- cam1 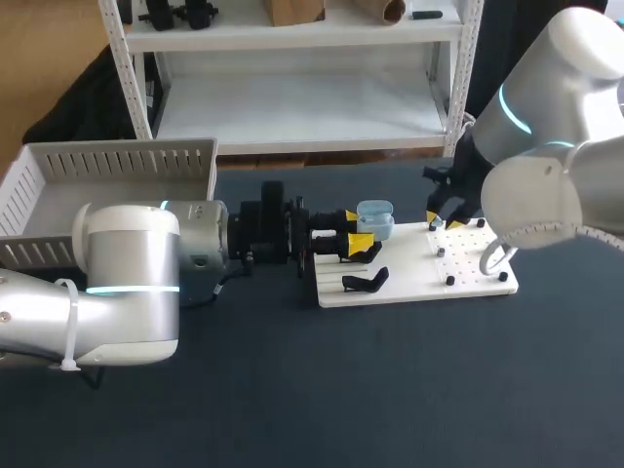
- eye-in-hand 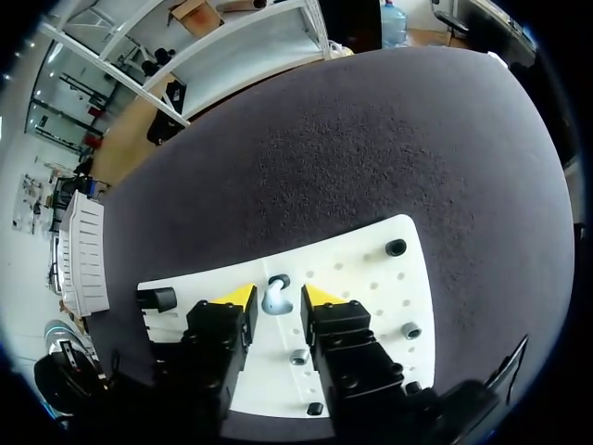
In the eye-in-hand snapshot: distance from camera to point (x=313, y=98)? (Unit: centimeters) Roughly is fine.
around 16 cm

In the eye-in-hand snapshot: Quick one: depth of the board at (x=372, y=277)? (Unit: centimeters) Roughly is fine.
around 12 cm

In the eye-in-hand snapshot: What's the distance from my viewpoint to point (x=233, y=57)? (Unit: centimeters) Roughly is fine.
around 114 cm

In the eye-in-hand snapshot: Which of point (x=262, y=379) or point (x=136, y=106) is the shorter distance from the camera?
point (x=262, y=379)

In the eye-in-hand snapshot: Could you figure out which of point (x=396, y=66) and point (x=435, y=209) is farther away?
point (x=396, y=66)

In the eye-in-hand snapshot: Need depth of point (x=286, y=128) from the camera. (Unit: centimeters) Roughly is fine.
around 17 cm

